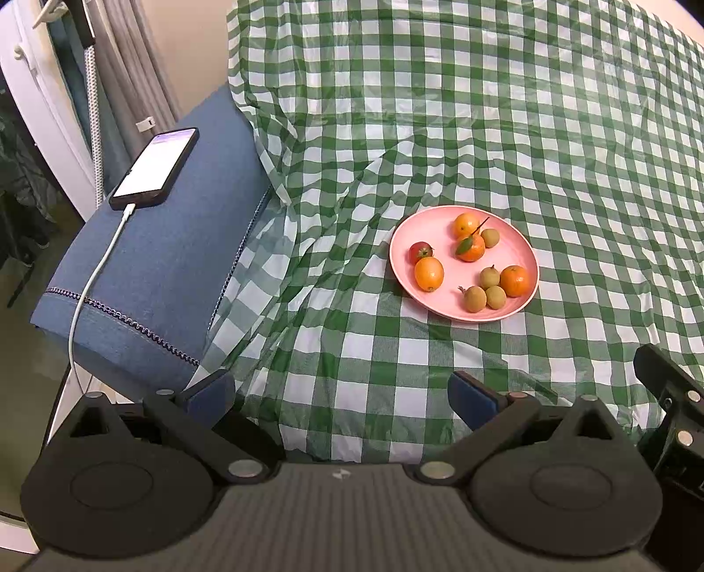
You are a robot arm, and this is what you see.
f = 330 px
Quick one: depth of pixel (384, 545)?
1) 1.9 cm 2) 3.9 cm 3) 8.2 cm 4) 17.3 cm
2
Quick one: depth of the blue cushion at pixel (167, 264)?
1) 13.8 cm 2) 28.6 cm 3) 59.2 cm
2
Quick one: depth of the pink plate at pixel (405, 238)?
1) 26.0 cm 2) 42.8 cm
2
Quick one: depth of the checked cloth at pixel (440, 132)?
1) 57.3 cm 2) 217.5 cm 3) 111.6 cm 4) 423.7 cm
1
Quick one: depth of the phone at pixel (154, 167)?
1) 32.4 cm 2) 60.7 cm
1
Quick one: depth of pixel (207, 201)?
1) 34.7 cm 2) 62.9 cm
1
